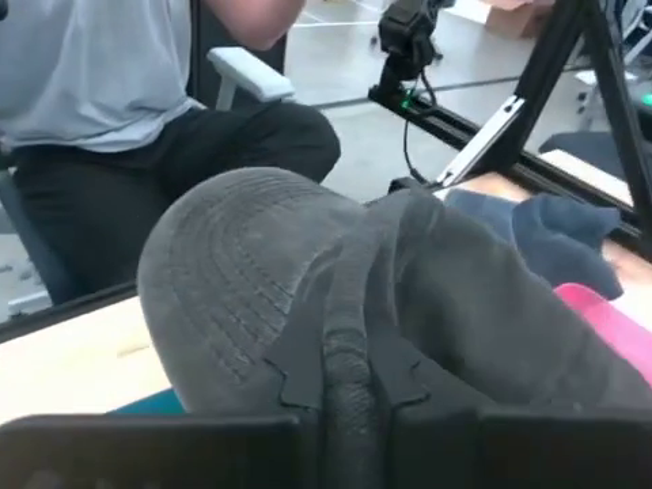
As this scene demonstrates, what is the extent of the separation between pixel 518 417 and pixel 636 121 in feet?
2.091

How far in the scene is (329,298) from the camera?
0.099 meters

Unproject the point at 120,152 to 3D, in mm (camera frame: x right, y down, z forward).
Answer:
(-409, -182, 840)

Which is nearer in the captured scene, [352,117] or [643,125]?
[643,125]

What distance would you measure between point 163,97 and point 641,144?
0.780m

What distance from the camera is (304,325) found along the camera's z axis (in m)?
0.090

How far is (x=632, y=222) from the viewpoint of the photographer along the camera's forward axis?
0.594 meters

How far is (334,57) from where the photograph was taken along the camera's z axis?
370.1cm

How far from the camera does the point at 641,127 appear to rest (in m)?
0.837

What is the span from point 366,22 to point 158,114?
410.6 centimetres

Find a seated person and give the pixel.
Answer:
(114, 82)

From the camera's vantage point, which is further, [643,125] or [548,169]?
[643,125]

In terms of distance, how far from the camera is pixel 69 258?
0.797 metres

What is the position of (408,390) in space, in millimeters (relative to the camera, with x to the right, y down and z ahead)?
(12, 21, 66)

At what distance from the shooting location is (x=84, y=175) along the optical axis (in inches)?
32.17

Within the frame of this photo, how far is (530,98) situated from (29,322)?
25.23 inches

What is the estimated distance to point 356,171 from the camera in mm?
2288

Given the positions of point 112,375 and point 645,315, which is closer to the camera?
point 112,375
